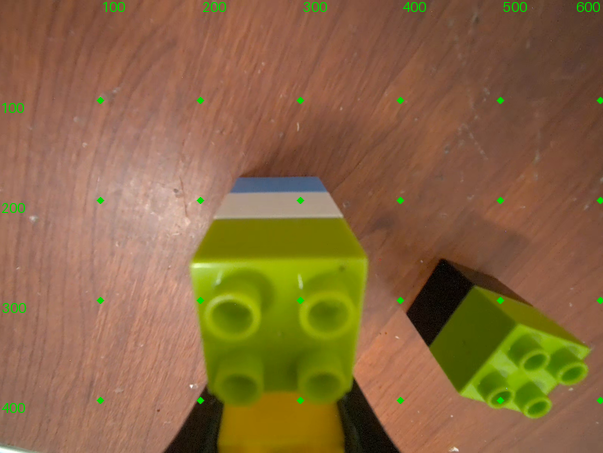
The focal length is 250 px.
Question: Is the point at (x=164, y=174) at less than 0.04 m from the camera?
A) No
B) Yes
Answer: A)

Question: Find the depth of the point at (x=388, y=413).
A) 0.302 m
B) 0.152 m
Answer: B)

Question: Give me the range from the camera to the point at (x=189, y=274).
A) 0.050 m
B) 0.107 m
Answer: B)

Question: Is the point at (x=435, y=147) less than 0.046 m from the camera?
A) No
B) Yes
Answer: A)

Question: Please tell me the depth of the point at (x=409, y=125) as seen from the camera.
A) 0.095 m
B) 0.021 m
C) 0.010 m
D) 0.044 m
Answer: A)

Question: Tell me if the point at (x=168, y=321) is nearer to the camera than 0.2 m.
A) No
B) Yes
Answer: B)

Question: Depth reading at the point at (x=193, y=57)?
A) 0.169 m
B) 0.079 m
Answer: B)

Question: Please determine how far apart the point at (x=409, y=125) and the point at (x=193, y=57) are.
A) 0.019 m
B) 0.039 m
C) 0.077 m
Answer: C)

